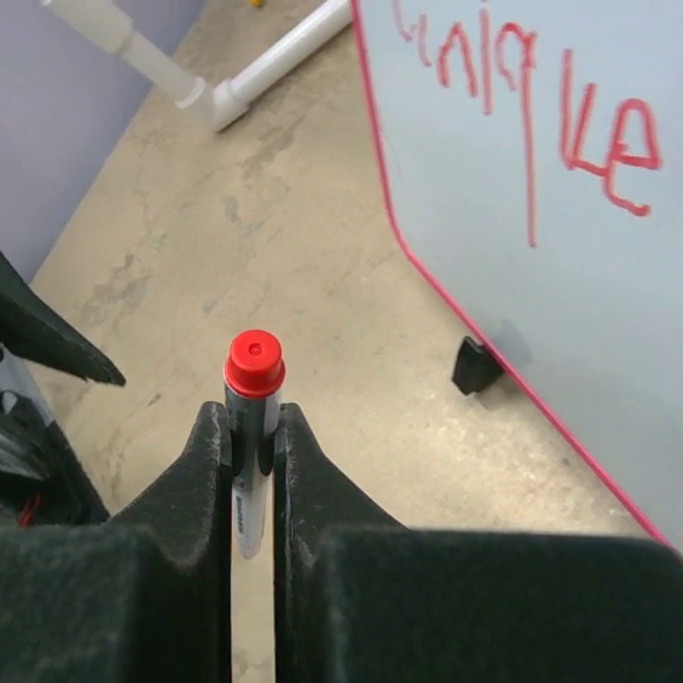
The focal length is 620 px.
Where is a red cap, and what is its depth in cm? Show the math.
Position in the image: (256, 355)
Opposite edges: (255, 330), (255, 397)
Apparent size = 397 - 330 = 67 px
True size: about 1.2 cm
Distance from the camera = focal length * true size / apparent size = 620 * 1.2 / 67 = 11.1 cm
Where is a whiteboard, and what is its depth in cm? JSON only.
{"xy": [621, 192], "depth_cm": 16.5}
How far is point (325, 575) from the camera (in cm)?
4.0
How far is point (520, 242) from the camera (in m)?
0.230
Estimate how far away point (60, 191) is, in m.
0.758
